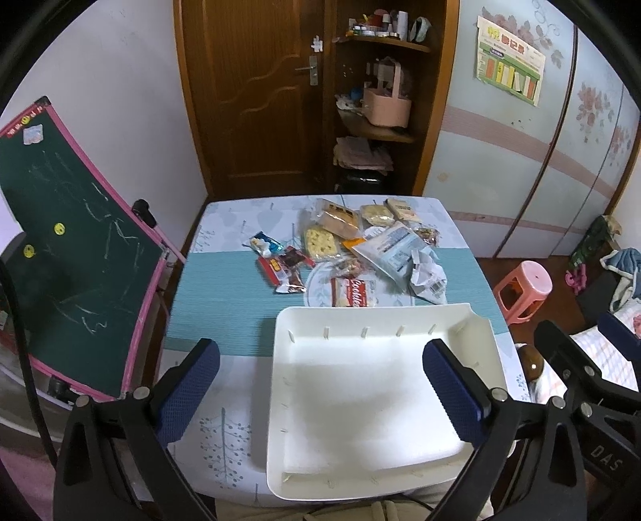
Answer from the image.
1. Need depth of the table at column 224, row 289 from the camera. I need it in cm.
about 43.2cm
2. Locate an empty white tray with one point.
column 377, row 405
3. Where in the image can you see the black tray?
can't see any black tray
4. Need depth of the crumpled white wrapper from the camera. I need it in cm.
about 37.8cm
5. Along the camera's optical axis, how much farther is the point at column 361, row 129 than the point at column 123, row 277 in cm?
about 39.9cm
